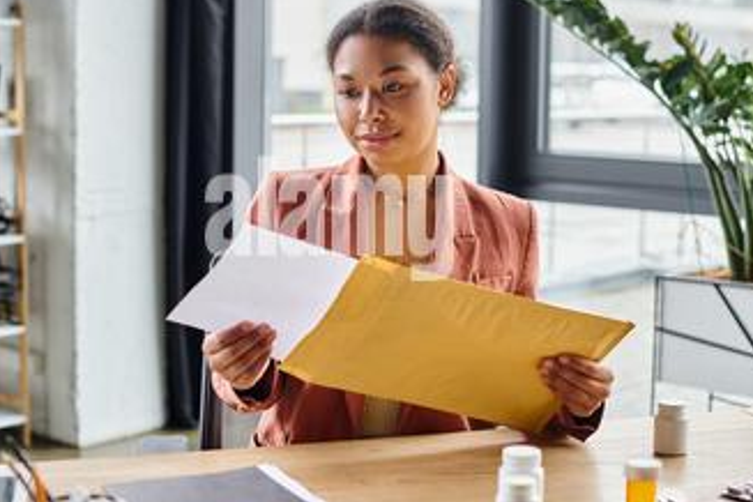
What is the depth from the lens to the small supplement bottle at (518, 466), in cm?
171.5
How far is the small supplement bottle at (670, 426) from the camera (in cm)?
204.3
